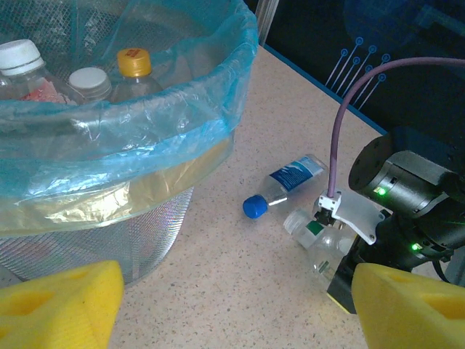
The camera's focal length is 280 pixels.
In which direction, leftward or rightward from the camera, would a sideways sweep of the white cap at x=19, y=56 bring it into contact with the blue-capped bottle at x=293, y=187? Rightward.
Between the white cap at x=19, y=56 and the image centre, which has the smaller pixel x-coordinate, the object or the centre? The object.
Holding the blue-capped bottle at x=293, y=187 still, which way must the gripper be shifted, right or left as the camera sees it, to end up at the blue-capped bottle at x=293, y=187? Right.
